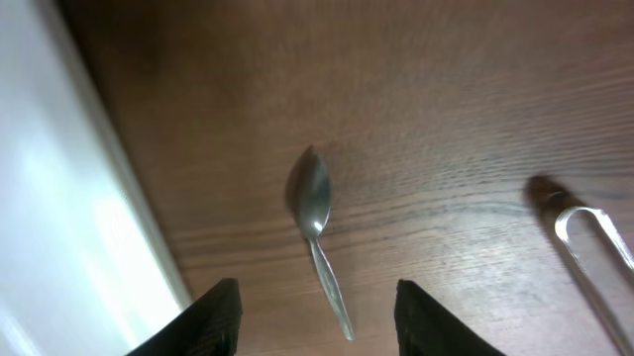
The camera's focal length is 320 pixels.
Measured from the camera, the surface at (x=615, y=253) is 190 millimeters away.
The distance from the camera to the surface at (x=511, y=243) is 190 millimeters.
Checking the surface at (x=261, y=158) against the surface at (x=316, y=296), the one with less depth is the surface at (x=261, y=158).
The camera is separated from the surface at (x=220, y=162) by 181 millimeters.
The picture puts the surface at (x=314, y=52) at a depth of 160 millimeters.
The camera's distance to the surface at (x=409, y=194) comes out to 183 millimeters.
